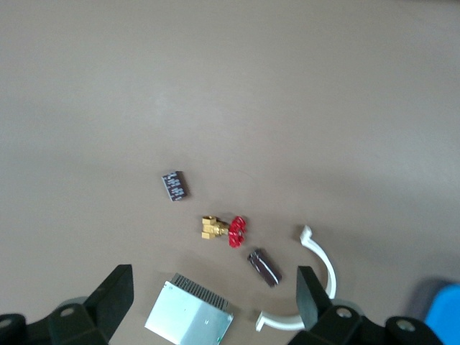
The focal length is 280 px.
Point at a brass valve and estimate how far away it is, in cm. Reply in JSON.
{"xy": [214, 228], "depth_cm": 46.7}
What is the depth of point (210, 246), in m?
0.496
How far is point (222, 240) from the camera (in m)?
0.493
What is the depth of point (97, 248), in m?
0.523
